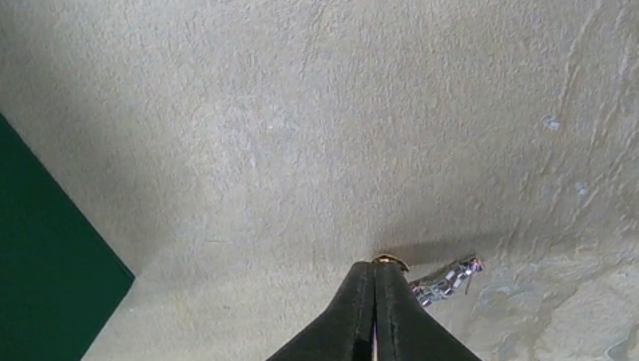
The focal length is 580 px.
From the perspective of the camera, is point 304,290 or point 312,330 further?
point 304,290

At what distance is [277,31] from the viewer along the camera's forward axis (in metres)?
0.13

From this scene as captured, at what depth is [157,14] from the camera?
13.3cm

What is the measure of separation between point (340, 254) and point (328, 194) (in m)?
0.02

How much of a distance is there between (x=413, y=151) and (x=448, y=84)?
0.02m

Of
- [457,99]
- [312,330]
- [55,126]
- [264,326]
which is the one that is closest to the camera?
[312,330]

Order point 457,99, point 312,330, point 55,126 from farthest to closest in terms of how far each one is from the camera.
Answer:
point 55,126 > point 457,99 > point 312,330

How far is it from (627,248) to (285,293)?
0.09 m

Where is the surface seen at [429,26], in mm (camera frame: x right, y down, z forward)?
(24, -33, 124)

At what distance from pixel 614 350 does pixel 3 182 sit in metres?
0.17

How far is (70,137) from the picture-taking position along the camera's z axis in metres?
0.15

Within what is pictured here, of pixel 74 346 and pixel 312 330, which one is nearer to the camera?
pixel 312 330

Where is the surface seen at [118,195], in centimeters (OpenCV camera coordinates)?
(-5.3, 0.4, 16.0)

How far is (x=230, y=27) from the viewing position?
0.433 ft

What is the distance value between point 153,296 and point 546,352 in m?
0.12

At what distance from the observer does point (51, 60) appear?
0.14 metres

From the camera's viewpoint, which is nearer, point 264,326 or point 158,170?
point 158,170

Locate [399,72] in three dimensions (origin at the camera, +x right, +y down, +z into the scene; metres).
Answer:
(0.018, -0.024, 0.130)

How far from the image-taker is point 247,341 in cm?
17.9

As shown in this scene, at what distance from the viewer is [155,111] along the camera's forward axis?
0.476 feet

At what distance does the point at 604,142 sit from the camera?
128mm

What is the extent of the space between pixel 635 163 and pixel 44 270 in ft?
0.47

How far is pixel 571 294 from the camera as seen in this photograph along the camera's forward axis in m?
0.15
